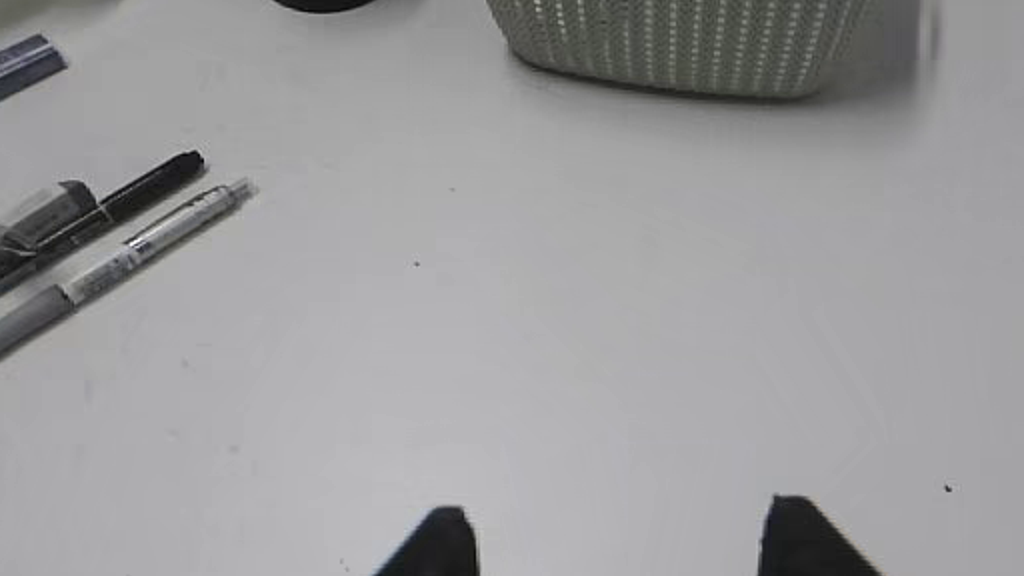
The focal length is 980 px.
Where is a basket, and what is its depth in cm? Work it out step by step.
Position in the image: (689, 15)
Edges: (493, 16), (867, 16)
Size in pixels = 867 - 493 = 374 px
Real size ≈ 17.7 cm
Depth = focal length · real size / size in pixels = 980 · 17.7 / 374 = 46.4 cm
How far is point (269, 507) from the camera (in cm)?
36.3
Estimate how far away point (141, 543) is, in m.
0.355
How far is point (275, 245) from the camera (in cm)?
43.4
